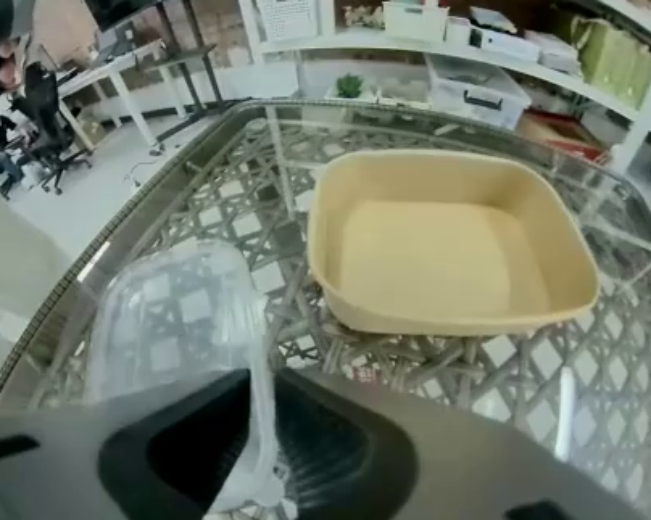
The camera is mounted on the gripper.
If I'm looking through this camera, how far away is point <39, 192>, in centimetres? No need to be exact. approximately 135 cm
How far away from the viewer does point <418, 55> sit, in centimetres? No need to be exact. approximately 125 cm
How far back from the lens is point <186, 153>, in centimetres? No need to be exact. approximately 25 cm
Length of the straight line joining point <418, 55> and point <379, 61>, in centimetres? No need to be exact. approximately 25 cm
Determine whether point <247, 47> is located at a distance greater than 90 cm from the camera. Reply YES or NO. YES
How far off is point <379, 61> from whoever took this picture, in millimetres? approximately 1337 mm
